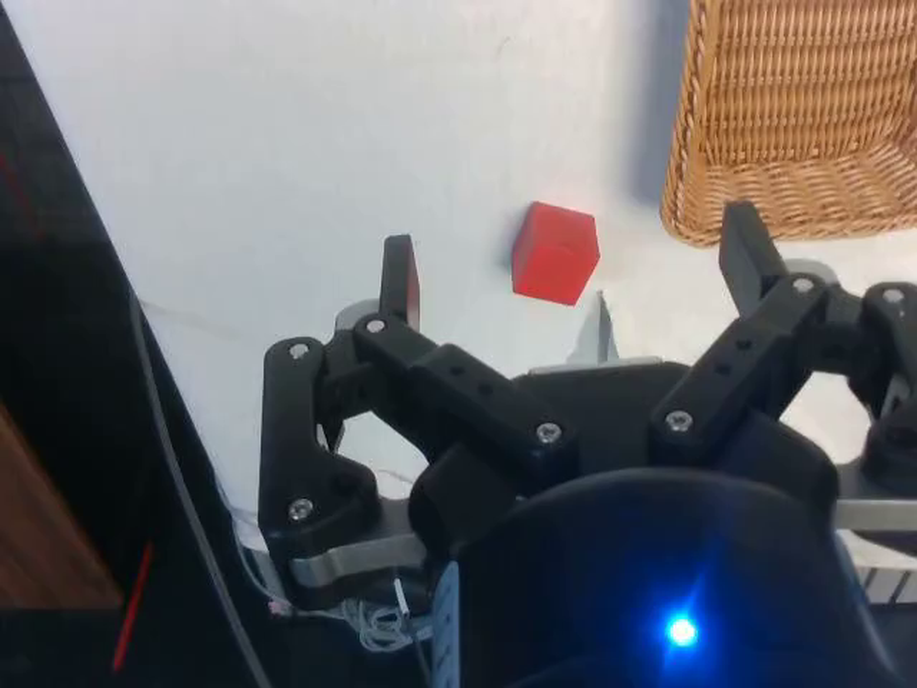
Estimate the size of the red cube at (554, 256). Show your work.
Physical span ≈ 6.7 cm
Edges: (544, 298), (567, 210)
Span in the image = sqrt((567 - 544)^2 + (298 - 210)^2) = 91 px
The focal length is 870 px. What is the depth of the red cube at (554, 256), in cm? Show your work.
Distance = focal length * physical span / span in the image = 870 * 6.7 / 91 = 64.1 cm
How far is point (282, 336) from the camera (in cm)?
74.0
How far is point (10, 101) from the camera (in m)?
1.369
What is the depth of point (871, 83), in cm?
54.9
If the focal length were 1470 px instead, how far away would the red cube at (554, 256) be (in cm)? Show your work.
Distance = focal length * physical span / span in the image = 1470 * 6.7 / 91 = 108.2 cm
